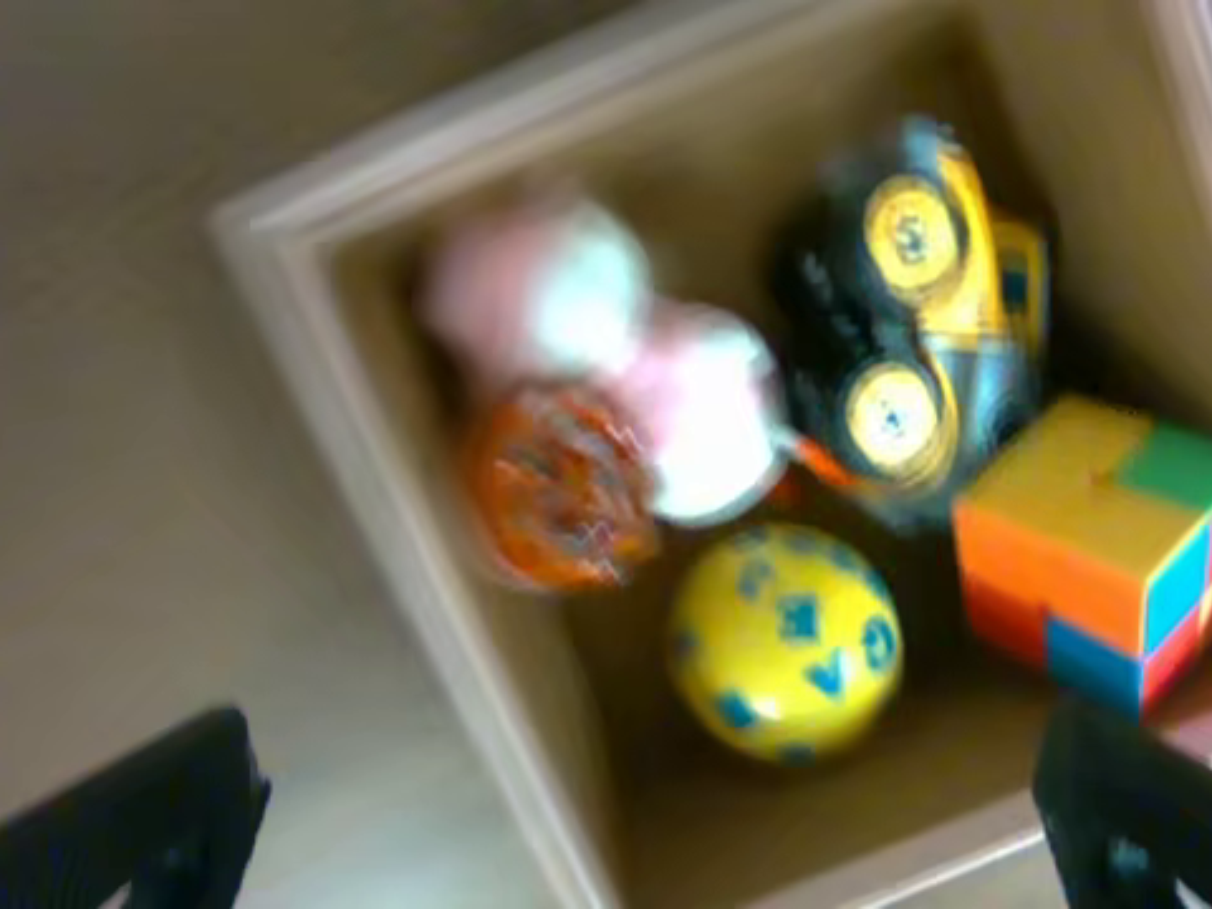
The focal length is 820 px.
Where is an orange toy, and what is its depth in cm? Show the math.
Location: (554, 493)
Edge pixels: (540, 387), (572, 592)
Size in the image = √((572 − 540)² + (592 − 387)²) = 207 px
Real size ≈ 5.3 cm
Distance from the camera = focal length × real size ÷ size in the image = 820 × 5.3 ÷ 207 = 21.0 cm
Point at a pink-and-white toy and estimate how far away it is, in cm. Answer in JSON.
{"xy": [602, 329], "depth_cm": 21.1}
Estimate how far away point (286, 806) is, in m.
0.283
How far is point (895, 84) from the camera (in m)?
0.250
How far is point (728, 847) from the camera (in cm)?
23.0
